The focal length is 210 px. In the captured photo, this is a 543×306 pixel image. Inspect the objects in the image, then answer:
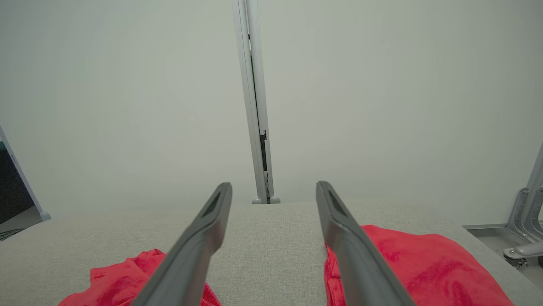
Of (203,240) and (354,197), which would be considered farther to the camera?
(354,197)

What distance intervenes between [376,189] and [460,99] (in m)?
0.40

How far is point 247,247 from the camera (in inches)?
14.17

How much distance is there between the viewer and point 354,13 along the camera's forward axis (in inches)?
23.77

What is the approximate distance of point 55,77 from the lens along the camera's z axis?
27.34 inches

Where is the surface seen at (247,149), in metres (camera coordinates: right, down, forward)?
(-0.085, -0.075, 0.759)

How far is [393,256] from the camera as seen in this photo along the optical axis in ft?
0.93

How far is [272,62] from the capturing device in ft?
2.18

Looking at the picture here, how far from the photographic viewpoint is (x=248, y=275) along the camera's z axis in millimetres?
305

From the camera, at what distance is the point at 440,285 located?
247 mm

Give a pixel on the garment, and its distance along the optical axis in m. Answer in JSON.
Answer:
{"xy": [122, 280], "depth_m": 0.222}

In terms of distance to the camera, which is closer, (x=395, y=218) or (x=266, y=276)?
(x=266, y=276)

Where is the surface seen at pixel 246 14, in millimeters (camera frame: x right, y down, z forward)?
(-72, -476, 628)

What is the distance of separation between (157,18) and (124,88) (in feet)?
0.83

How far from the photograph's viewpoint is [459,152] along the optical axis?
70.9 centimetres

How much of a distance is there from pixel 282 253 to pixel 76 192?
38.12 inches

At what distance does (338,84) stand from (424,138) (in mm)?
352

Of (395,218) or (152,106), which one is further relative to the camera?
(152,106)
